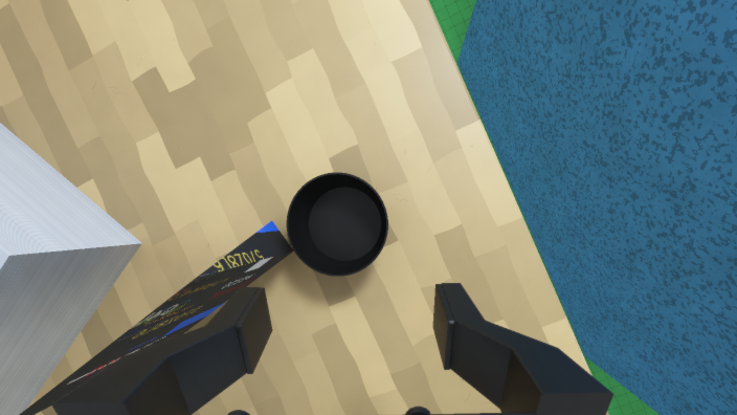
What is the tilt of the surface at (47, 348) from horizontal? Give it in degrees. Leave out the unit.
90

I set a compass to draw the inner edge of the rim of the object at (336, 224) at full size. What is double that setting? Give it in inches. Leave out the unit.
2.3

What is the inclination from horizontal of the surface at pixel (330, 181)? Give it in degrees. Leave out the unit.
77

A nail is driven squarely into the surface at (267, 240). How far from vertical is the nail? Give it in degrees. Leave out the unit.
90

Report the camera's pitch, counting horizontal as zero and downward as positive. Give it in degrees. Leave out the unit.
82

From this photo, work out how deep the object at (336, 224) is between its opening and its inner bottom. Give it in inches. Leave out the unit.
0.9

